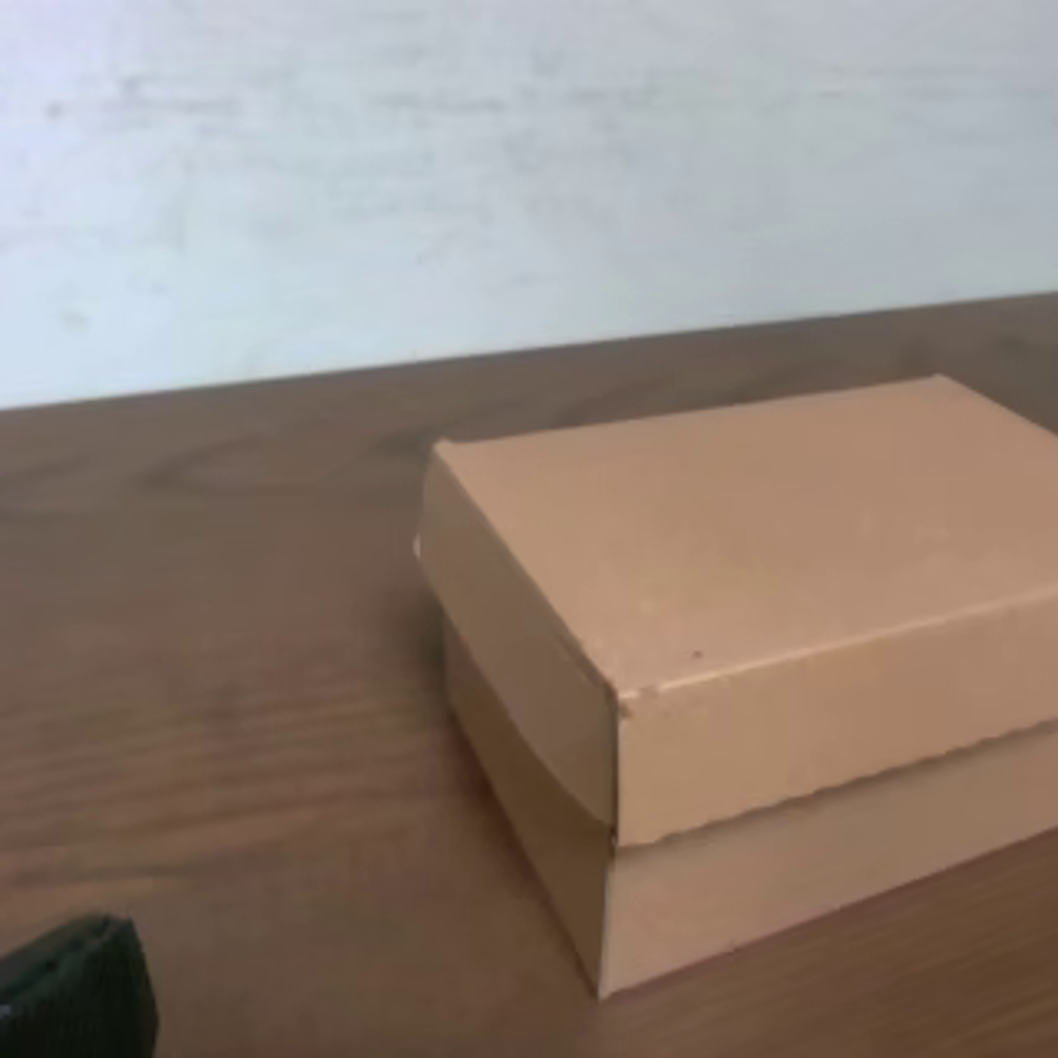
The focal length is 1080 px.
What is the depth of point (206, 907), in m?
0.303
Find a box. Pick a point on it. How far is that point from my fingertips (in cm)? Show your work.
Where the fingertips would meet: pixel (624, 977), depth: about 9.5 cm
Box: pixel (831, 613), depth: about 25.4 cm
Forward = object depth - fingertip depth = 25.4 - 9.5 = 15.9 cm
Right of the fingertips: about 4.7 cm
Down from the fingertips: about -3.0 cm
Distance = sqrt(forward^2 + right^2 + down^2) = sqrt(15.9^2 + 4.7^2 + (-3.0)^2) = 16.8 cm
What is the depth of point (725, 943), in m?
0.297
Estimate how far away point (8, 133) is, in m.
0.485
